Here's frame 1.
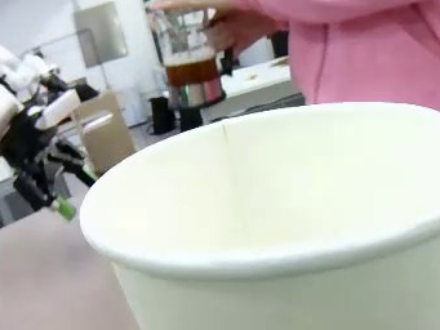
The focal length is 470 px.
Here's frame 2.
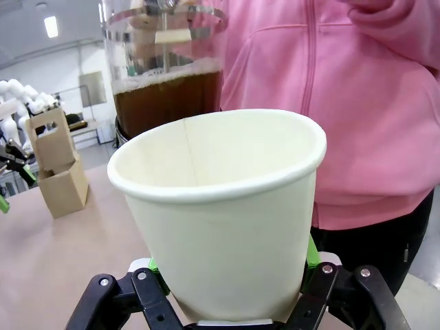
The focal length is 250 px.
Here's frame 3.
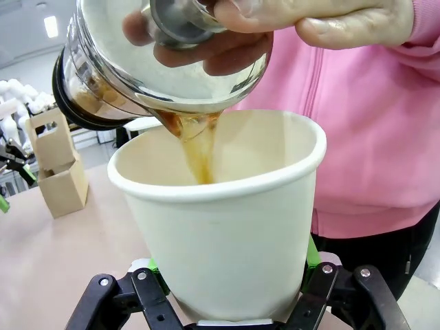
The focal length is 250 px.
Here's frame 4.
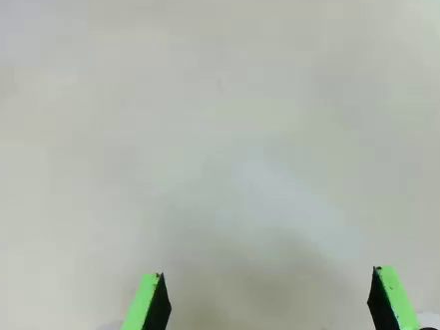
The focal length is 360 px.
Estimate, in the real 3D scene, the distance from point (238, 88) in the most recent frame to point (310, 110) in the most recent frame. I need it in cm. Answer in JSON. {"estimate_cm": 5.6}
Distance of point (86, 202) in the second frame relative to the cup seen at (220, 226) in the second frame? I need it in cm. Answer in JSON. {"estimate_cm": 55.0}
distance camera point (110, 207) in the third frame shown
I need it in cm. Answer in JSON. {"estimate_cm": 47.9}
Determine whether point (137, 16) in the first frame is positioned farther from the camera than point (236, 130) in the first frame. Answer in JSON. {"estimate": true}
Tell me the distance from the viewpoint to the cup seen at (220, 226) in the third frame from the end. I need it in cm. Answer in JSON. {"estimate_cm": 6.5}
